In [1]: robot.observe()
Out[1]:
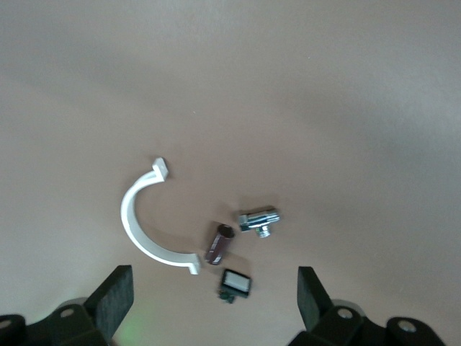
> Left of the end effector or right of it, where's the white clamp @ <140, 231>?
Left
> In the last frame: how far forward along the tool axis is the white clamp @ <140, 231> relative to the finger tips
0.287 meters
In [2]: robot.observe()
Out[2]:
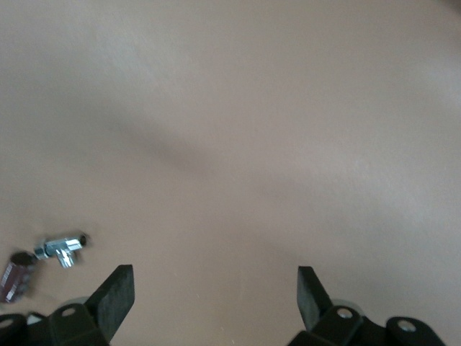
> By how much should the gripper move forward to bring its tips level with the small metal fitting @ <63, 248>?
0.181 meters
